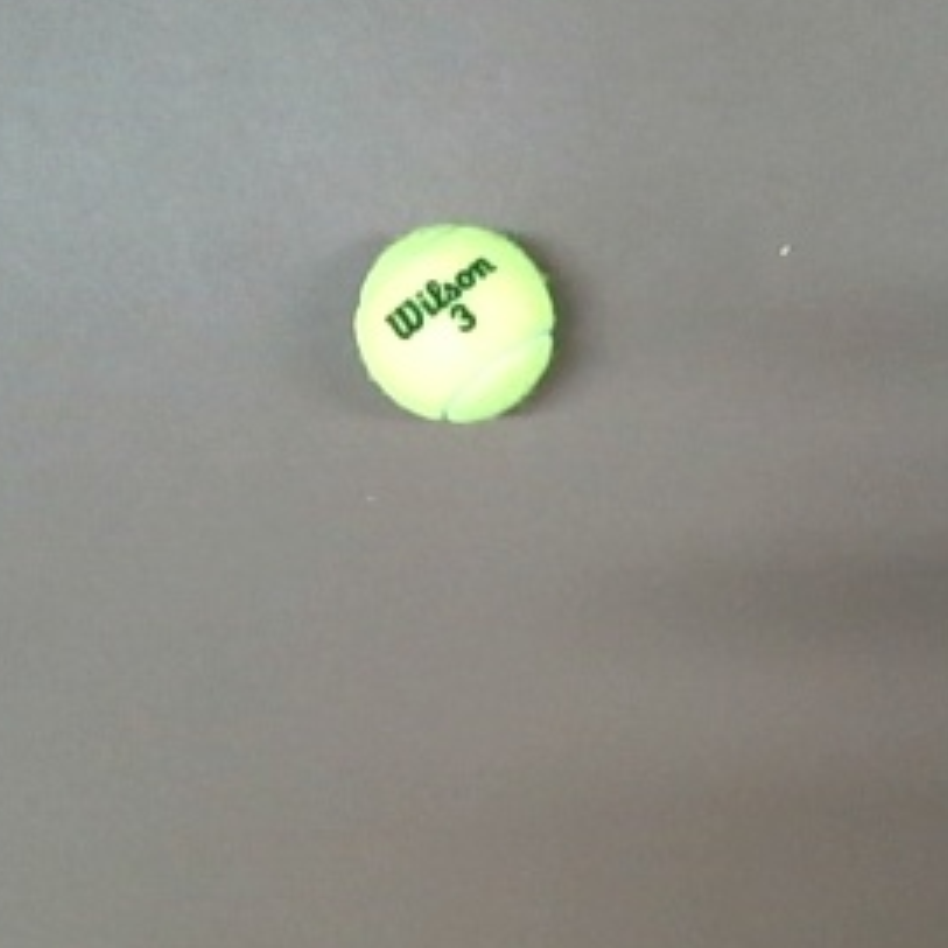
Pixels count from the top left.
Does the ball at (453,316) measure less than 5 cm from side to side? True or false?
false
